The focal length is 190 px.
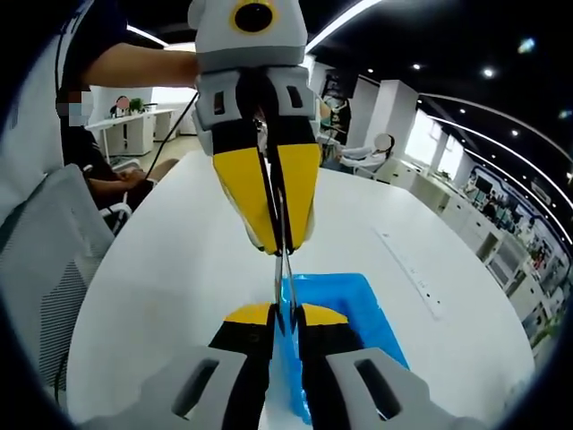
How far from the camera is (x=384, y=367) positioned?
44 mm

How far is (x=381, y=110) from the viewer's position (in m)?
3.429

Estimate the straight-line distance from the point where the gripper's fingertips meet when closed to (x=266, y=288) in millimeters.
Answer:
133

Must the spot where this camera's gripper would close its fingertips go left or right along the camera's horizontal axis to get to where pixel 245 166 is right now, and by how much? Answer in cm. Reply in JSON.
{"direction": "left", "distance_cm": 2.2}

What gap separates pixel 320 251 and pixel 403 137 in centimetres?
456.8

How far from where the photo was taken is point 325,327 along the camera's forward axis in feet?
0.256

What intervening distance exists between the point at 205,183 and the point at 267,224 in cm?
45.3

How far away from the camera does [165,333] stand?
15.1 centimetres

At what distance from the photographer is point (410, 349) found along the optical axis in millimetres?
187

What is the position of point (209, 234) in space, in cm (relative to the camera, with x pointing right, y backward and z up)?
(-13.9, -31.1, -2.6)

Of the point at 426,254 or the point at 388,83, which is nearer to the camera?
the point at 426,254

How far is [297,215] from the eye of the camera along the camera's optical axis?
78 mm

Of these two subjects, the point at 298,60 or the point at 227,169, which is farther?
the point at 298,60

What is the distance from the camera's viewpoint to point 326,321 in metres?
0.084

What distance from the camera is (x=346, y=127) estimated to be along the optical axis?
72.19 inches

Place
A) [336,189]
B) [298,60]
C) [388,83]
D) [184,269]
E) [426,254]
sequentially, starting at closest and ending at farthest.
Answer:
[298,60] < [184,269] < [426,254] < [336,189] < [388,83]

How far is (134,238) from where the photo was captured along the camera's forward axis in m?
0.245

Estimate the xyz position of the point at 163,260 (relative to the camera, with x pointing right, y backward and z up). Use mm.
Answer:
(-187, -235, -61)

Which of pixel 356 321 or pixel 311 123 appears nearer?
pixel 311 123

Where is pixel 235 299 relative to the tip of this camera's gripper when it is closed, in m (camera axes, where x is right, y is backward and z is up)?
(-0.071, -0.096, -0.042)

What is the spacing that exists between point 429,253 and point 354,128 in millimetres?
4489

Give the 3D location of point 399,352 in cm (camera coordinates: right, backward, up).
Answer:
(12.1, -14.0, -14.4)

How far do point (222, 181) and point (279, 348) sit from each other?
0.633 feet

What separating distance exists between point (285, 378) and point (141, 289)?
20.8 cm

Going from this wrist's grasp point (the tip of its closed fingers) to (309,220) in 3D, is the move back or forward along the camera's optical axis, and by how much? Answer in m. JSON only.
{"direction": "back", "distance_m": 0.045}

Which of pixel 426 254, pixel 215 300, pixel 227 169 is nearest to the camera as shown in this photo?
pixel 227 169
